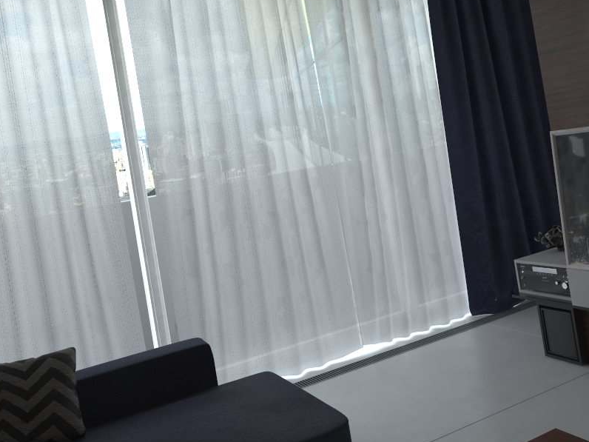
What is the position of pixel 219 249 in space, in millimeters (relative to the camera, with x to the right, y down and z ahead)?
(-431, 158, 3836)

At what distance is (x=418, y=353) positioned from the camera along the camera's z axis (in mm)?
4016

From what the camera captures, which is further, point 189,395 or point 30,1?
point 30,1

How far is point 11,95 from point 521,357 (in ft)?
9.95

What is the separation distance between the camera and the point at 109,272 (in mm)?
3614

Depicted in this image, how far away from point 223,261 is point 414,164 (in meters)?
1.45

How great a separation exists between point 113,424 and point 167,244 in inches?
42.1

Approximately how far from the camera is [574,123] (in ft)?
10.3

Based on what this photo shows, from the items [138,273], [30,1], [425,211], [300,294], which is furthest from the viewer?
[425,211]

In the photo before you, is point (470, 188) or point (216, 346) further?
point (470, 188)

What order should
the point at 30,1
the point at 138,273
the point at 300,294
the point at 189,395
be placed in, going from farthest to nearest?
the point at 300,294 > the point at 138,273 > the point at 30,1 > the point at 189,395

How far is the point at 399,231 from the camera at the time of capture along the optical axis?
4.28m

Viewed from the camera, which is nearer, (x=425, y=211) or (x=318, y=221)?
(x=318, y=221)

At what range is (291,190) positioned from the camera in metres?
3.96

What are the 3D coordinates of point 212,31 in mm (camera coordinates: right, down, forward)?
(-483, -1112, 3771)

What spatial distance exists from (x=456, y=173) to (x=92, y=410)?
2.75 m

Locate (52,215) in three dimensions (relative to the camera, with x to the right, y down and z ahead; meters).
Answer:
(-1.26, -0.03, 3.49)

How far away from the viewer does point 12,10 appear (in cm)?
338

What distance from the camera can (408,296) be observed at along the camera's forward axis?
4.36 meters

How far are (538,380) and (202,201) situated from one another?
6.57ft

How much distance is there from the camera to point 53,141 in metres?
3.47

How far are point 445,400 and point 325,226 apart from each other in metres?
1.29

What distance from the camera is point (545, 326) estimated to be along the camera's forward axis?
356 centimetres
